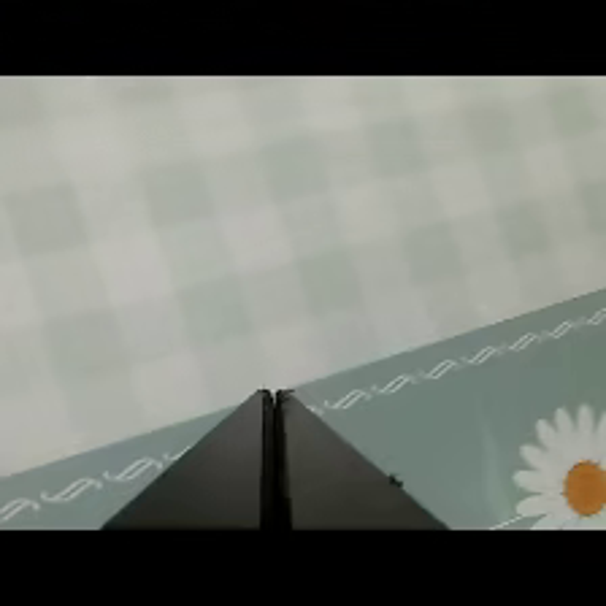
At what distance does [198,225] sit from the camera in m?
0.400

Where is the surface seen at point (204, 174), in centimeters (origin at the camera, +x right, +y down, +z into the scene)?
(-4.8, -8.6, 40.2)

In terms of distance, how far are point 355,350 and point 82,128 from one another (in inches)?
8.48

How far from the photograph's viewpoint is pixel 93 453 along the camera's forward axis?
365 mm

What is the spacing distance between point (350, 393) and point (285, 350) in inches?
2.01

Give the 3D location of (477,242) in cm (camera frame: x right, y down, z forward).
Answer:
(13.8, -5.1, 46.1)

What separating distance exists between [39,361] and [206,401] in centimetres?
9.8

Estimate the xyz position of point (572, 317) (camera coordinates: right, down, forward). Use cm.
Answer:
(21.2, 0.3, 47.6)

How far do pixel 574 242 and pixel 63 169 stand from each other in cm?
36.5

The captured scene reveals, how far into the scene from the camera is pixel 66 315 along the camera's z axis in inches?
14.55

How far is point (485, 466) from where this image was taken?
0.438m

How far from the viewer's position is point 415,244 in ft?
1.460

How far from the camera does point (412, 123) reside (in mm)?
449

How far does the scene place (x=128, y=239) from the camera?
386 mm

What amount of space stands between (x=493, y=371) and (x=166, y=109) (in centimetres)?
27.8

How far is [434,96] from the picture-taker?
1.495 feet

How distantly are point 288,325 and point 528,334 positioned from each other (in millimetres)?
180

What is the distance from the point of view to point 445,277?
44.9cm
